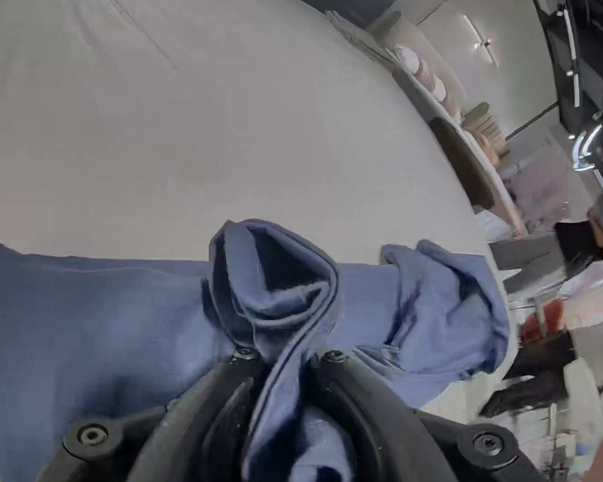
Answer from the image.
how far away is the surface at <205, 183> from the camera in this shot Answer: 15.8 cm
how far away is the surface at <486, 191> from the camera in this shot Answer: 143.1 cm
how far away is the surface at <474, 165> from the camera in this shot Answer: 142.6 cm
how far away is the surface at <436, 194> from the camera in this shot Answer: 46.6 cm
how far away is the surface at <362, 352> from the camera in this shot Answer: 14.2 cm
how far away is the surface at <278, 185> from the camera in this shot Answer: 19.7 cm
